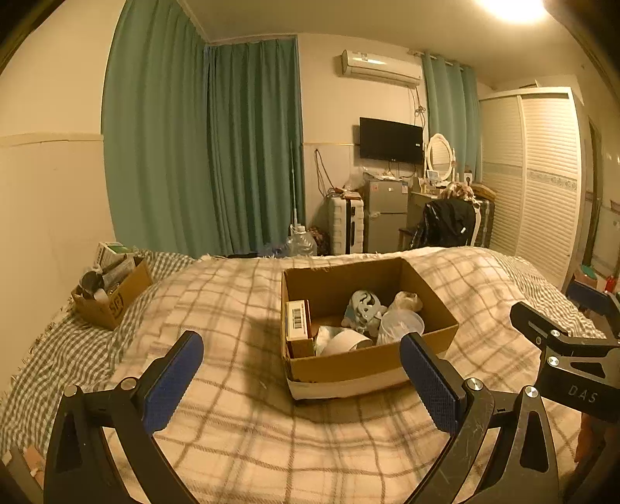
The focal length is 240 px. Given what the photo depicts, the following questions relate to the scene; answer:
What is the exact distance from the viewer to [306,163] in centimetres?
222.5

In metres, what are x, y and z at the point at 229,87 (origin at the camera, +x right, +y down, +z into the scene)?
(-0.730, -1.819, 1.861)

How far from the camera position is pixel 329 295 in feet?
1.36

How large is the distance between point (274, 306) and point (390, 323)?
22.5 centimetres

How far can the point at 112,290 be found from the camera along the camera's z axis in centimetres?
43.5

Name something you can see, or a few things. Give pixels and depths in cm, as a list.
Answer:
- bed (240, 427): 19.7 cm
- small box (112, 302): 42.1 cm
- large box (372, 365): 24.2 cm

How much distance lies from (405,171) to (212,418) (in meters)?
2.65

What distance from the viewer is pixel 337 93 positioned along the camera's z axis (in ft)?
6.36

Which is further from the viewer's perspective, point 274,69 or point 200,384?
point 274,69

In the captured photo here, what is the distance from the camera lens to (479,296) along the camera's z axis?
35.4 cm

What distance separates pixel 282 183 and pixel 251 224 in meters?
0.54

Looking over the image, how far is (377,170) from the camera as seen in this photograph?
7.336ft

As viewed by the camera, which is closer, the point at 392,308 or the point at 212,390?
the point at 212,390

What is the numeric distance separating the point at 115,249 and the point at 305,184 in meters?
2.05

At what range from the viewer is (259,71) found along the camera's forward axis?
5.965ft

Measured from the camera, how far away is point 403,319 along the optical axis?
29.9 centimetres

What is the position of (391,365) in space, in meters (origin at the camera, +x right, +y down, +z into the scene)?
(0.106, 0.117, 0.248)

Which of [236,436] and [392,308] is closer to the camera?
[236,436]
